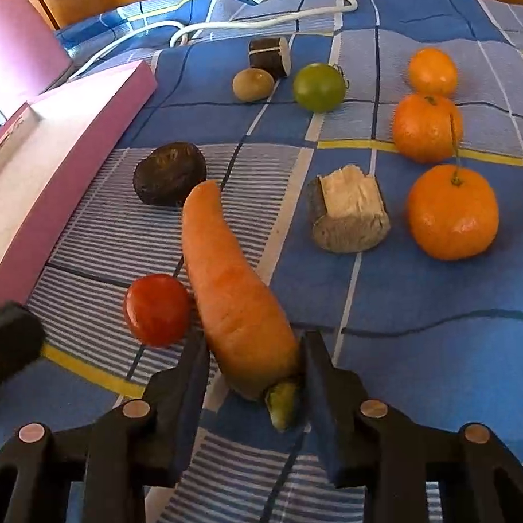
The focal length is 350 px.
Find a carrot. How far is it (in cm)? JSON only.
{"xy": [246, 327], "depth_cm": 10.9}
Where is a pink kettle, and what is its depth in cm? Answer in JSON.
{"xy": [4, 50], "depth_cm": 31.1}
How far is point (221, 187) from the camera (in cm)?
19.1
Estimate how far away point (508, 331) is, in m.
0.095
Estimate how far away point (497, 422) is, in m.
0.084
